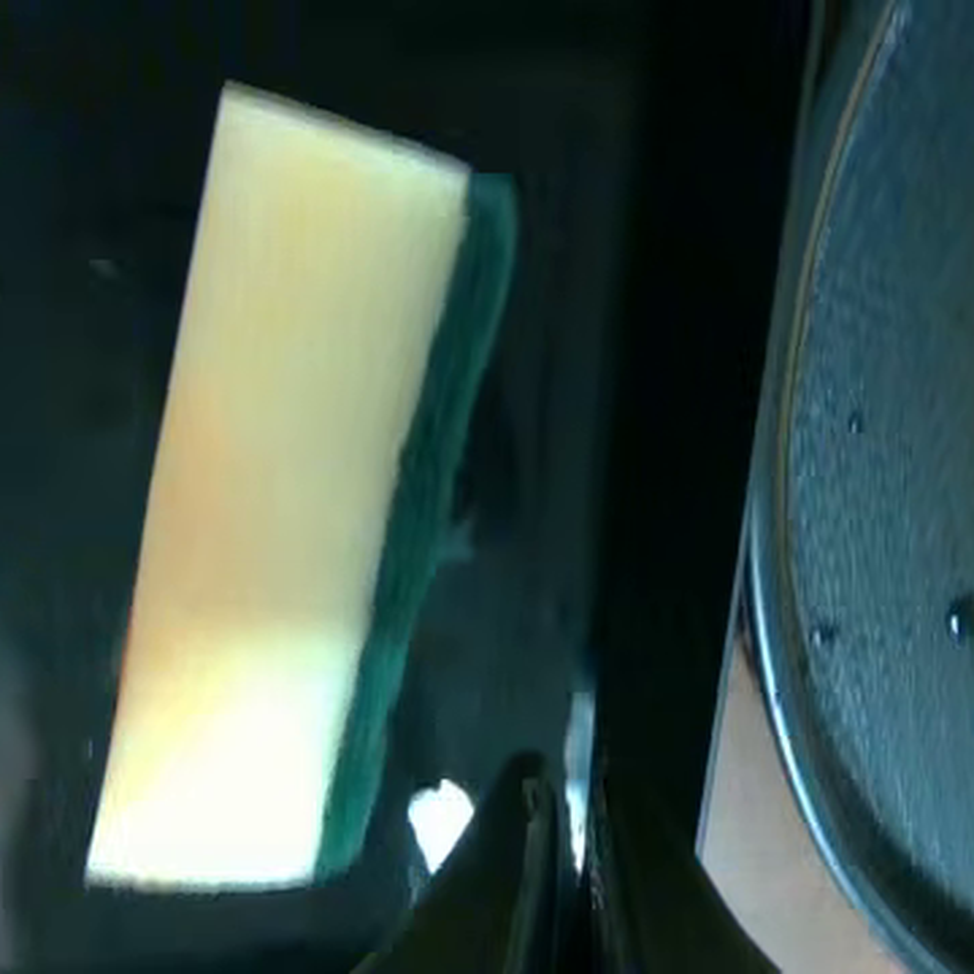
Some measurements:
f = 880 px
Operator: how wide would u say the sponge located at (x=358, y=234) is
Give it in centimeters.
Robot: About 5.0 cm
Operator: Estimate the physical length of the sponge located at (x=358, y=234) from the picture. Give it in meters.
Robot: About 0.141 m
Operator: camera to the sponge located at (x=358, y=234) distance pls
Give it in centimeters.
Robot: About 14.3 cm
